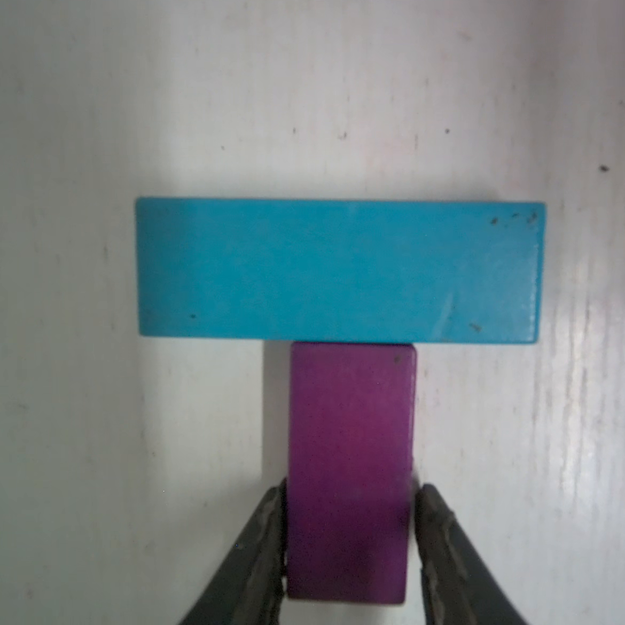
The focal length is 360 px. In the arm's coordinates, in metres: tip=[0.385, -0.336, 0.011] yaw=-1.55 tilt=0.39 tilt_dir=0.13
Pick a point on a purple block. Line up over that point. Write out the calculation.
Purple block: at (349, 428)
Going straight down, the gripper lands at: (353, 502)
Error right in the image ≈ -0.001 m
Error up in the image ≈ 0.023 m
Image right, in the arm's axes = (cos(yaw), sin(yaw)) = (cos(-1.55), sin(-1.55)) = (0.021, -1.000)
Image up, in the arm's axes = (-sin(yaw), cos(yaw)) = (1.000, 0.021)
Move = error right × image right + error up × image up = -0.001 × (0.021, -1.000) + 0.023 × (1.000, 0.021) = (0.023, 0.001) m
Target = tip + move = (0.385, -0.336) + (0.023, 0.001) = (0.408, -0.335) m
Length of the move = √(0.023² + 0.001²) = 0.023 m
Lined up to begin with (within 0.02 m)? 0.023 ≥ 0.02, so no
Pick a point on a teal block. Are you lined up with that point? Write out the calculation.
Teal block: at (340, 269)
Going straight down, the gripper lands at: (353, 502)
Error right in the image ≈ -0.002 m
Error up in the image ≈ 0.058 m
Image right, in the arm's axes = (cos(yaw), sin(yaw)) = (cos(-1.55), sin(-1.55)) = (0.021, -1.000)
Image up, in the arm's axes = (-sin(yaw), cos(yaw)) = (1.000, 0.021)
Move = error right × image right + error up × image up = -0.002 × (0.021, -1.000) + 0.058 × (1.000, 0.021) = (0.058, 0.003) m
Target = tip + move = (0.385, -0.336) + (0.058, 0.003) = (0.443, -0.333) m
Length of the move = √(0.058² + 0.003²) = 0.058 m
Lined up (within 0.02 m)? 0.058 ≥ 0.02, so no
